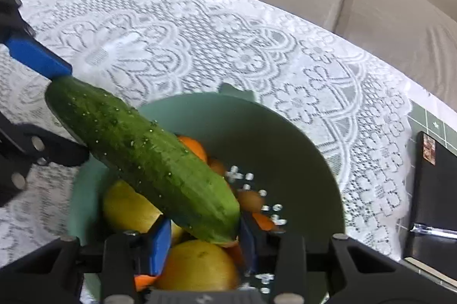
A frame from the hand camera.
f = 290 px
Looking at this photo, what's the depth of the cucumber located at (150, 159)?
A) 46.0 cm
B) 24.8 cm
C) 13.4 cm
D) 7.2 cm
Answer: C
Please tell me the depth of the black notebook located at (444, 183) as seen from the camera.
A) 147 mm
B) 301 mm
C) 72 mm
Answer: B
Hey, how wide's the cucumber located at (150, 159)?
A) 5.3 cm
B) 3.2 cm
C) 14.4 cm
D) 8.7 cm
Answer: B
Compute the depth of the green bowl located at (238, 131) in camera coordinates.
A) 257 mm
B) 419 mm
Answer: A
